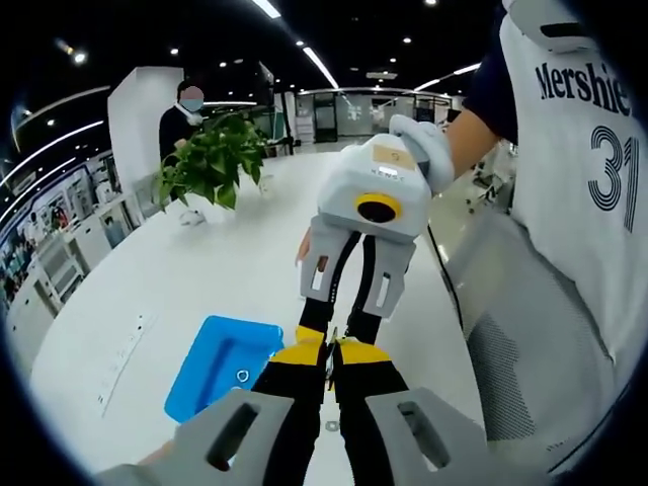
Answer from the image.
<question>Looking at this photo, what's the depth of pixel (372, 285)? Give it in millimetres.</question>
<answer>153 millimetres.</answer>
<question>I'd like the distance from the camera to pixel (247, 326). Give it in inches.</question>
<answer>10.2 inches.</answer>
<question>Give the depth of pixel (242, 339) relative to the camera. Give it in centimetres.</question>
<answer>27.8 centimetres.</answer>
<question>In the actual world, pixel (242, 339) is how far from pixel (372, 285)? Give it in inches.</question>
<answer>9.1 inches.</answer>
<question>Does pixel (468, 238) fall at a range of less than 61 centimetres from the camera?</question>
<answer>Yes.</answer>
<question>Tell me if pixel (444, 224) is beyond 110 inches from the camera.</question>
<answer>No.</answer>
